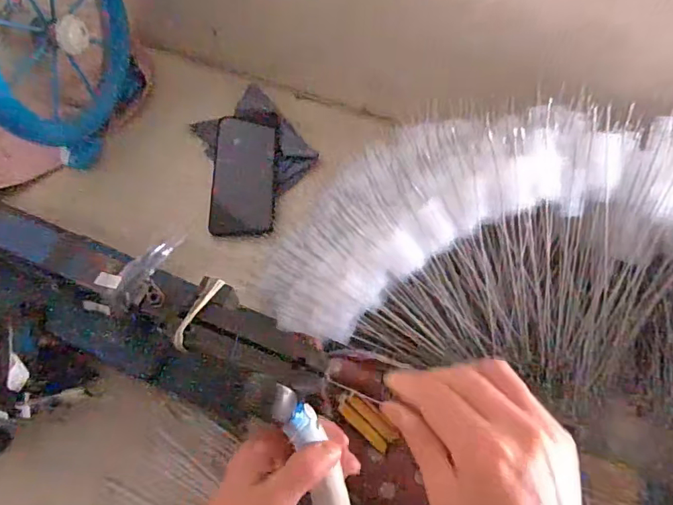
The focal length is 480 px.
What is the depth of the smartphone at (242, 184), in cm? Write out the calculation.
Edge pixels: (247, 118), (238, 238)
Physical span parallel to the image plane ≈ 14.2 cm
Span in the image = √((247 - 238)² + (238 - 118)²) = 120 px
Distance from the camera = focal length × physical span / span in the image = 480 × 14.2 / 120 = 56.8 cm
